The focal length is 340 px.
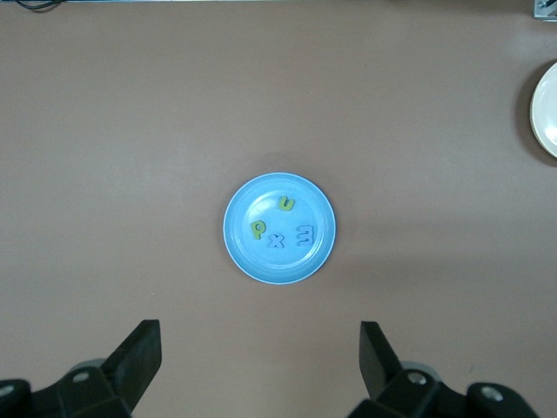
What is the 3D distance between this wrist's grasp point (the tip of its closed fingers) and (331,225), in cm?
45.3

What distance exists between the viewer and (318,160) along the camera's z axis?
62.1cm

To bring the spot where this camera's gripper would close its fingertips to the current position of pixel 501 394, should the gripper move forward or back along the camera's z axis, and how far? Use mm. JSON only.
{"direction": "back", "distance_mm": 70}

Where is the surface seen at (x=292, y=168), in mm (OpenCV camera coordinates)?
(21, -81, 621)

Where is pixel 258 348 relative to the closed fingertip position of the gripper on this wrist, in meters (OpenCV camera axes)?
(-0.032, 0.195, 0.473)

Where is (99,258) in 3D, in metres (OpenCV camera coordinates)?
(-0.341, 0.085, 0.630)

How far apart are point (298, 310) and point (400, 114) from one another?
1.341 feet

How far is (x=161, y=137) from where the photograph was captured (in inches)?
24.33

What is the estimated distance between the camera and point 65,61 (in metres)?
0.612

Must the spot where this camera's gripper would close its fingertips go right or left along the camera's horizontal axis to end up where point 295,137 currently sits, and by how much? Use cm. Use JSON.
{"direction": "right", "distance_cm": 3.6}

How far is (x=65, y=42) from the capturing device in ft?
2.001

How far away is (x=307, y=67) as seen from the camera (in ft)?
2.009

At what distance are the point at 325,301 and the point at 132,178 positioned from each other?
0.424 m

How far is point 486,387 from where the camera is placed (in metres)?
0.097

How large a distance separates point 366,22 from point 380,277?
469mm

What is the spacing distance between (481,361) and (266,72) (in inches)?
26.68

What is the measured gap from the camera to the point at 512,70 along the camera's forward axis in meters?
0.613

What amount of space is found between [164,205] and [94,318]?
255mm

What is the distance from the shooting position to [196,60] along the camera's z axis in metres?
0.611

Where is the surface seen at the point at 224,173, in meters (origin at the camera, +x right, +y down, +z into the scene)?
(-0.104, -0.072, 0.621)

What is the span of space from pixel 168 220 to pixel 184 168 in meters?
0.101

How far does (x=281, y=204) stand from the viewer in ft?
2.029
